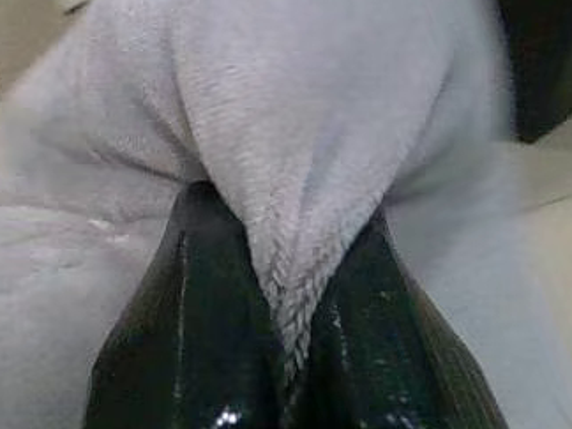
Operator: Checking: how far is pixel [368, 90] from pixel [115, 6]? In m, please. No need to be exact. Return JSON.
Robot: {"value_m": 0.04}
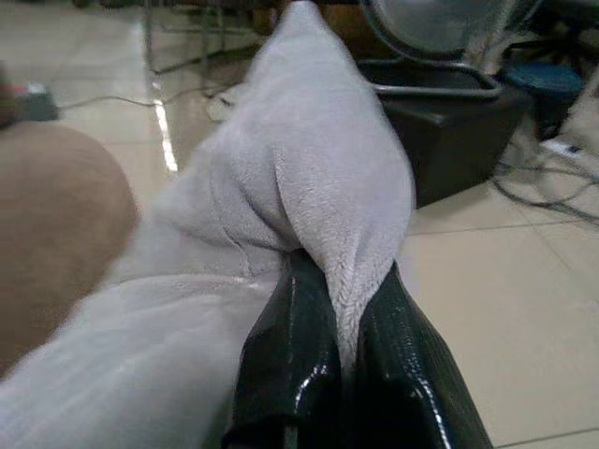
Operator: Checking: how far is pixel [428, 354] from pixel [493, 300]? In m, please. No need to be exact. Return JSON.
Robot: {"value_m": 1.00}
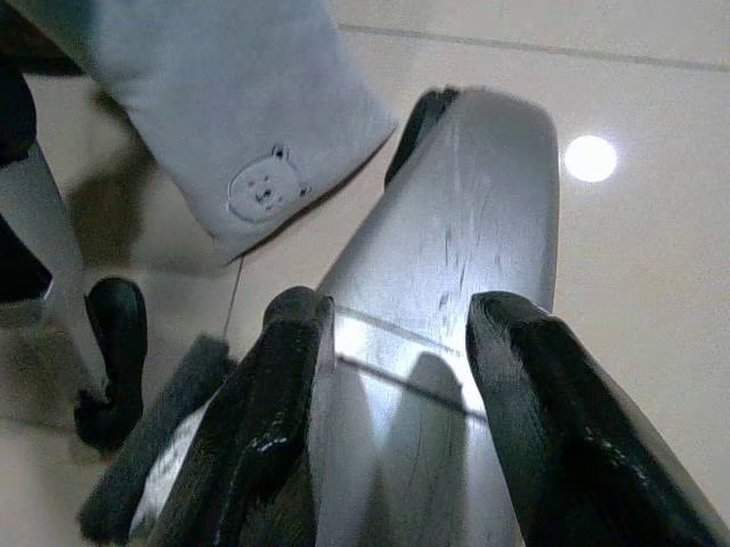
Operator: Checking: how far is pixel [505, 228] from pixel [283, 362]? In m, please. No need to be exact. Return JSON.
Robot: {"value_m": 0.11}
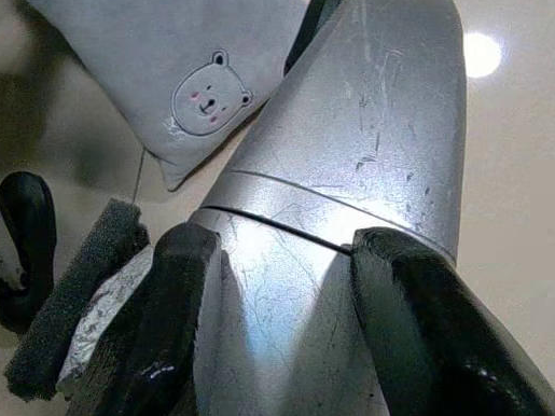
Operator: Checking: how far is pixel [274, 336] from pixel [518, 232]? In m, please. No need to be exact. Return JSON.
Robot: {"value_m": 0.50}
